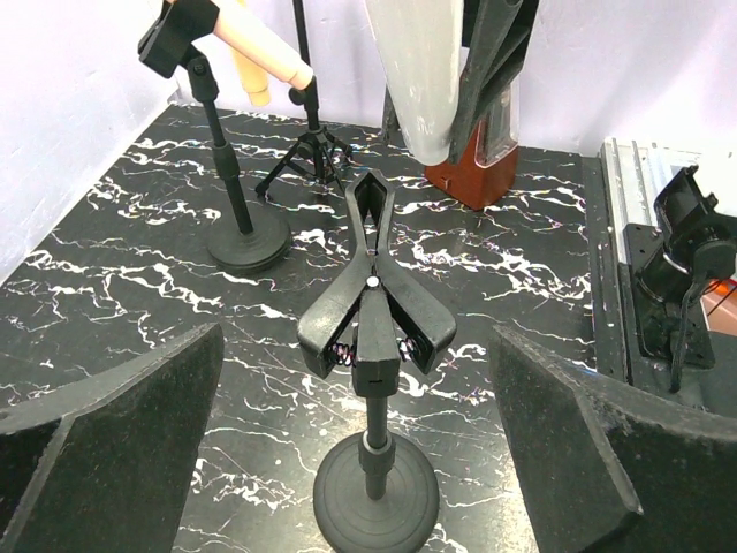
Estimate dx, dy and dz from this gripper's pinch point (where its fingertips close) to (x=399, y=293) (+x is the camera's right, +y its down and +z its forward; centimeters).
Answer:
(1.5, -1.4, 0.0)

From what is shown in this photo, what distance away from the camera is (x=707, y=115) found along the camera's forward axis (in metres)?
0.643

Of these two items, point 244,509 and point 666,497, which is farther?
point 244,509

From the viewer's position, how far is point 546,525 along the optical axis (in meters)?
0.104

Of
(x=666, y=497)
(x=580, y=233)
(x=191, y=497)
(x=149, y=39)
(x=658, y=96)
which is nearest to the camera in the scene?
(x=666, y=497)

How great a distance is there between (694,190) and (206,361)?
0.473m

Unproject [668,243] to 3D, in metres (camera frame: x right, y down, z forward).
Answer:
(0.306, -0.036, 0.442)

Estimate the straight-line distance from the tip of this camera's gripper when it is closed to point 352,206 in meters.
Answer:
0.047

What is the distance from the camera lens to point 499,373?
0.138 meters

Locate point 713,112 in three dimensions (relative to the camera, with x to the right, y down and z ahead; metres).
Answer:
(0.506, -0.240, 0.638)

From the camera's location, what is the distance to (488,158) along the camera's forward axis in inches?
22.70

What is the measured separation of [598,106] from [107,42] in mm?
737

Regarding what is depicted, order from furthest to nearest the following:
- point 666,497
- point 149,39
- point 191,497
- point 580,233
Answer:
point 580,233 → point 191,497 → point 149,39 → point 666,497

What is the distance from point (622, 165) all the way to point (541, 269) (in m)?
0.261

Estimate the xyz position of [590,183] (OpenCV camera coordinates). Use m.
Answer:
(0.342, -0.144, 0.666)

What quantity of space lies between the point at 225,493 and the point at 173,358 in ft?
1.126

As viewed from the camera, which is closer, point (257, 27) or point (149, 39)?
point (149, 39)

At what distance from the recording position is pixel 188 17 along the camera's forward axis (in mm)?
361

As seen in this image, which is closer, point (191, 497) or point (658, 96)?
point (191, 497)

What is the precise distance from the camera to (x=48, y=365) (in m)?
0.483

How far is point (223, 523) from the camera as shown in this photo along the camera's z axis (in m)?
0.384

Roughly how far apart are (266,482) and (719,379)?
461 mm

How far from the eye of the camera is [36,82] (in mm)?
566

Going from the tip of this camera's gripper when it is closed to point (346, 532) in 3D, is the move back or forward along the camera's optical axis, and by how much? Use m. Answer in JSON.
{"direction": "forward", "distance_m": 0.228}

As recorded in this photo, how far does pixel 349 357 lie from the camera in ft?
0.495

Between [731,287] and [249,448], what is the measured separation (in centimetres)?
58.8

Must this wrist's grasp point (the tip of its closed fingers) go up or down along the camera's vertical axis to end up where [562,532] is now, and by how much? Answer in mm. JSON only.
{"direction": "down", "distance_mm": 36}
